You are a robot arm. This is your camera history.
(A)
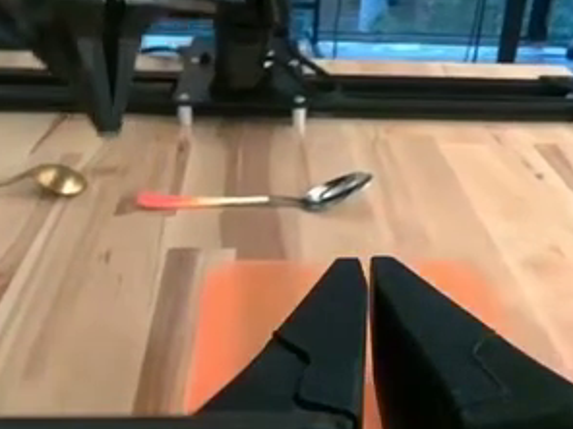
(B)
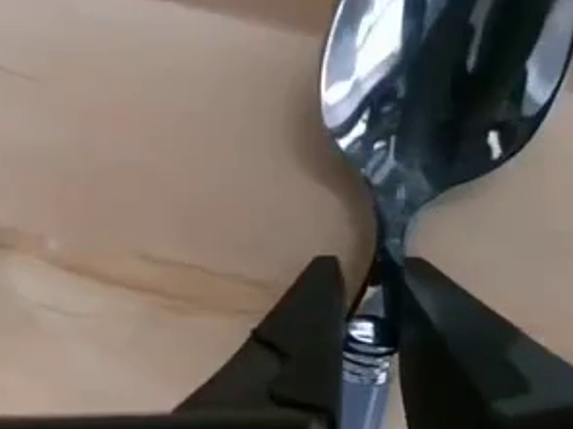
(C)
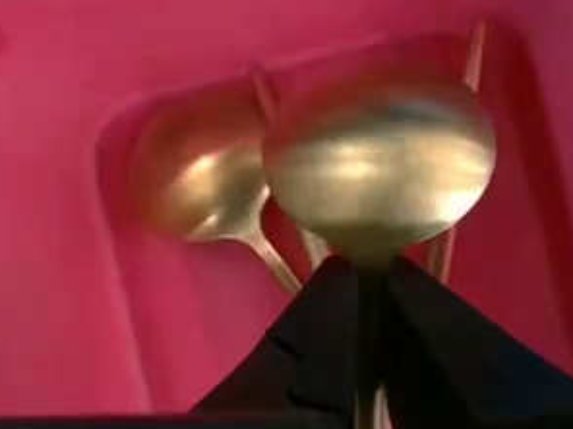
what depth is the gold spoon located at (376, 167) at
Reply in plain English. 0.10 m.
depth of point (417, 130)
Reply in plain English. 0.10 m from the camera.
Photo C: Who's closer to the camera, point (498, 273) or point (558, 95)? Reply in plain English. Point (558, 95), it seems.
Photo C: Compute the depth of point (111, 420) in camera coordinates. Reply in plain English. Somewhere near 0.04 m.
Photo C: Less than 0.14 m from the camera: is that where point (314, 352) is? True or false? true
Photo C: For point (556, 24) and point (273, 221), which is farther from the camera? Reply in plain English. It's point (273, 221).
